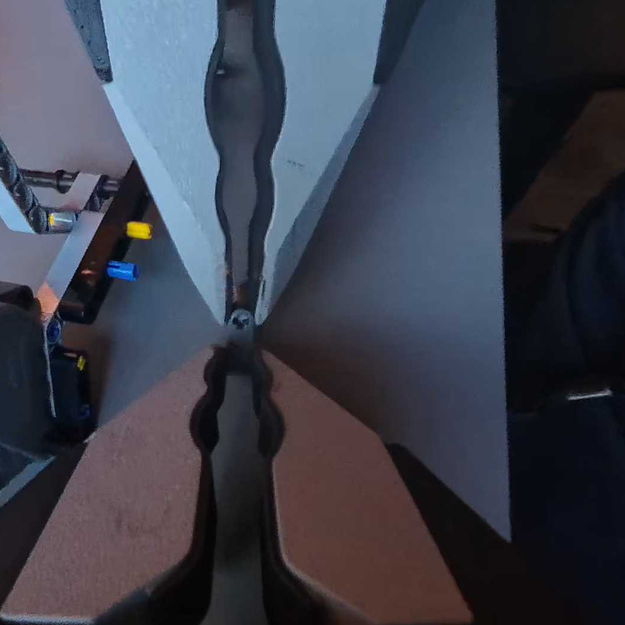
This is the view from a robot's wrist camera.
Is the point at (282, 546) nearer to the camera than the point at (313, 146), or the other way round?
[A] the point at (282, 546)
[B] the point at (313, 146)

[A]

what's the real distance the point at (296, 409) to the point at (568, 354)
[A] 0.022 m
[B] 0.042 m
[C] 0.163 m
[D] 0.083 m

[C]

Does the point at (24, 303) fall at a range of less than 0.08 m from the camera?
[A] No
[B] Yes

[A]

How far does the camera sit from the point at (296, 409)?
[A] 0.103 m
[B] 0.064 m

[A]

Has the point at (126, 389) got more than 0.06 m of space between it and the camera?
[A] No
[B] Yes

[B]

The point at (568, 354) further away than the point at (28, 282)?
[A] No
[B] Yes

[B]

